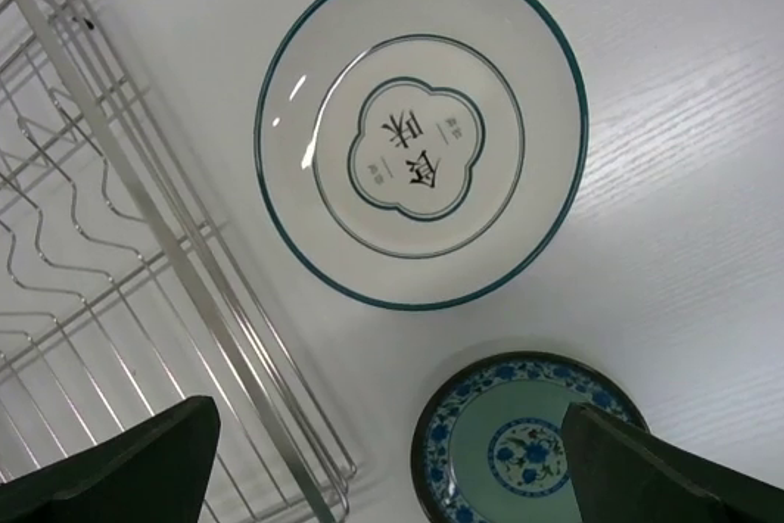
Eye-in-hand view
Question: How far would the fingers have to move in a straight line to touch the white plate at x=423, y=123 in m? Leave out the unit.
Answer: 0.257

Question: how far do I still have to push forward to be even with the small teal patterned plate at x=492, y=483
Use m. Leave out the unit.
Answer: 0.093

Question: Does the small teal patterned plate at x=492, y=483 lie on the left-hand or right-hand side of the gripper?
Answer: right

